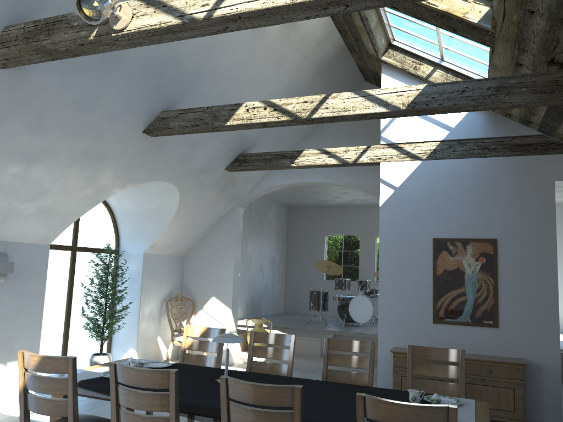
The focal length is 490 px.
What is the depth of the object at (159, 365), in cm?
415.7
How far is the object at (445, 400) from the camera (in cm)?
332.1
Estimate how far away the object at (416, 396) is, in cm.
322.1
